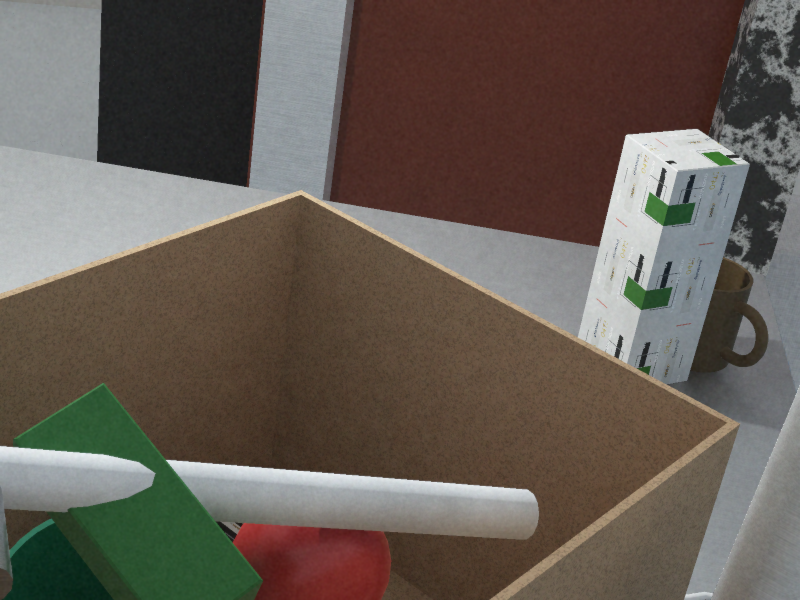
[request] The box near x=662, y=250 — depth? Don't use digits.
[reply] one thousand nineteen millimetres
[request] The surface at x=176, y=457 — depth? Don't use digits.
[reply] eight hundred twenty-six millimetres
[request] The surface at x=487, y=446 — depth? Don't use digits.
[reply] seven hundred seventy millimetres
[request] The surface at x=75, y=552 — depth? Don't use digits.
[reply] six hundred thirty-five millimetres
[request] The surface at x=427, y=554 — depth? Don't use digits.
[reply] eight hundred thirty-two millimetres
